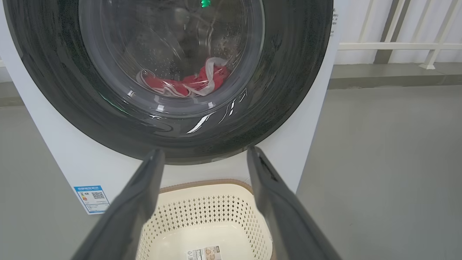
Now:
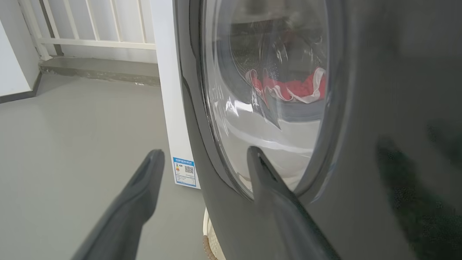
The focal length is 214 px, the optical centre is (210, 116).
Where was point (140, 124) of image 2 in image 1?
[40, 154]
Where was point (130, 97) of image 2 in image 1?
[25, 124]
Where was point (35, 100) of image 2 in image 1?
out of view
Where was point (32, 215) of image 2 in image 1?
out of view
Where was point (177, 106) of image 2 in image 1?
[57, 128]
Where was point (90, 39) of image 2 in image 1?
out of view
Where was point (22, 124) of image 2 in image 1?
out of view
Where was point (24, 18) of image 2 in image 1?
out of view
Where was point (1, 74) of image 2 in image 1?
out of view
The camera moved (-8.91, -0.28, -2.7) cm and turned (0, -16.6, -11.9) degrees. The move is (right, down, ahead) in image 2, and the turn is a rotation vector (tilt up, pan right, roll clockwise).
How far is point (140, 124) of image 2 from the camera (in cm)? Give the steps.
Same point in image 1: (40, 154)
Lens distortion: too large to triangulate
Estimated depth ≈ 93.8 cm
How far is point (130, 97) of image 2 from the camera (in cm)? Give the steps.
Same point in image 1: (25, 124)
Lens distortion: too large to triangulate
Estimated depth ≈ 115.6 cm
